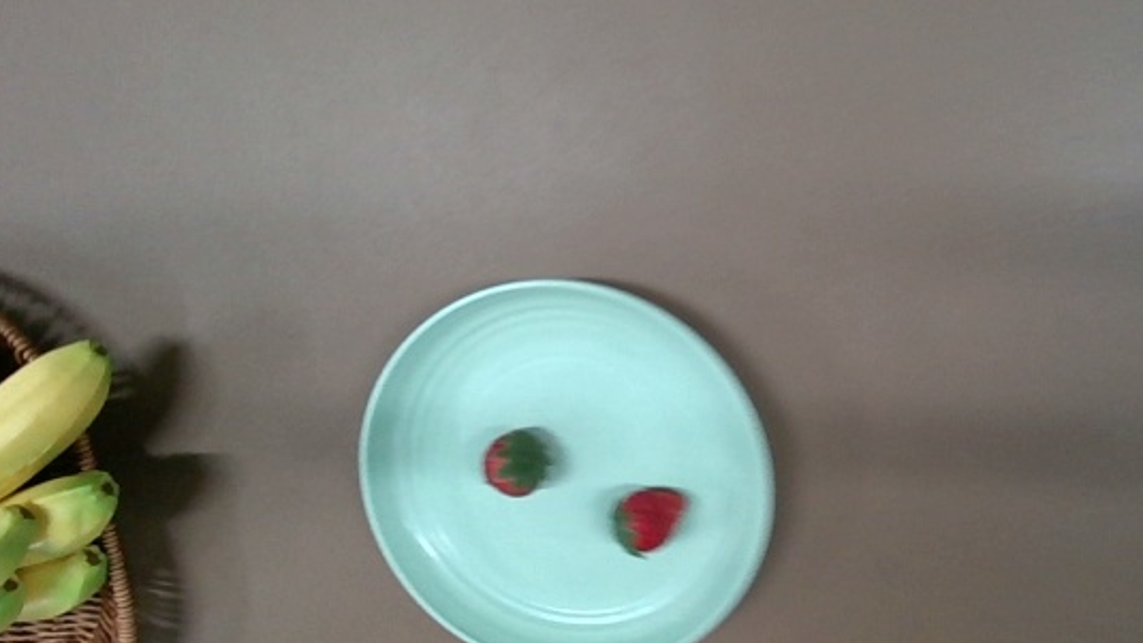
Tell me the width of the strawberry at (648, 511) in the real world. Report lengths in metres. 0.036 m
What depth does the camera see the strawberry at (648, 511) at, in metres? 0.391 m
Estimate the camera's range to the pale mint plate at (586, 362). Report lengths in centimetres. 39.3 cm
